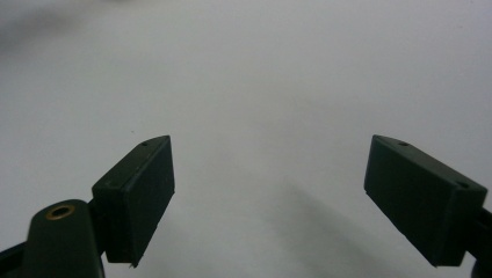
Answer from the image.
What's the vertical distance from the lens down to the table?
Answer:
roughly 137 mm
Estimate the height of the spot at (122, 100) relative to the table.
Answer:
roughly 0 mm
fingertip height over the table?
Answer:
roughly 40 mm
